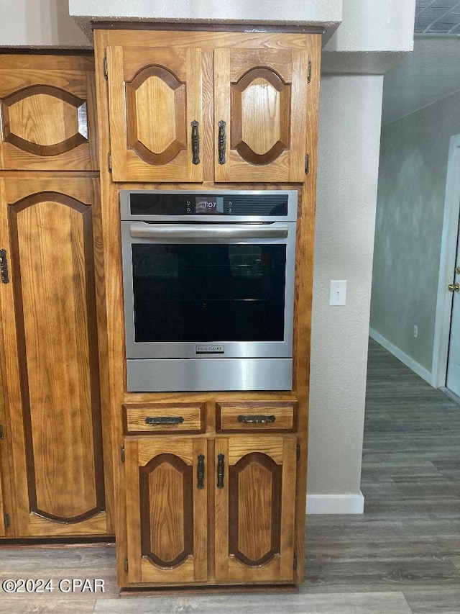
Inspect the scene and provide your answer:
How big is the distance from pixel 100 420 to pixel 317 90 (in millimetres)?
1643

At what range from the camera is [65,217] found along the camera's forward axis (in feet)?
6.84

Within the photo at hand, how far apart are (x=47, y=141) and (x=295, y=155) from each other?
3.40ft

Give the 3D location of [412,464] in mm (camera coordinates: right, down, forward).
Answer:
(1163, 1001, 3135)

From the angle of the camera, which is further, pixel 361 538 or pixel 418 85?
pixel 418 85

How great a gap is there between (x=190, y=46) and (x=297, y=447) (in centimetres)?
152

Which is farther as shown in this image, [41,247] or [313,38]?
[41,247]

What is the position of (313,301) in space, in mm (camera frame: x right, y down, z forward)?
(412, -28, 2426)

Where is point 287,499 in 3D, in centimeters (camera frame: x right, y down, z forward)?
(23, 77, 199)

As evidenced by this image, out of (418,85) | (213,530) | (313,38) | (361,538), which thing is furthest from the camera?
(418,85)

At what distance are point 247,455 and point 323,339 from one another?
2.54ft

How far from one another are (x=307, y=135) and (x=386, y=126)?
449 centimetres

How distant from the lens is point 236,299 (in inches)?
73.1

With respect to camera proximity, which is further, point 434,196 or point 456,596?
point 434,196

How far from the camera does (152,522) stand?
1.99m

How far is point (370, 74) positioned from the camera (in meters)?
2.23

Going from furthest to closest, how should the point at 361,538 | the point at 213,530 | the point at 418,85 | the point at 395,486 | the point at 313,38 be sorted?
the point at 418,85, the point at 395,486, the point at 361,538, the point at 213,530, the point at 313,38

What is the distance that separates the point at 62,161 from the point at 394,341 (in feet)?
14.3

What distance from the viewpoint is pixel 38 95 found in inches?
78.8

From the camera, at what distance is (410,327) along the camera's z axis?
5.03 metres

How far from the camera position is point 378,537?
96.3 inches

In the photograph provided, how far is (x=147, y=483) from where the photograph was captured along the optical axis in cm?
196

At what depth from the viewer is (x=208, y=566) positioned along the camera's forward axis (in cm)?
205
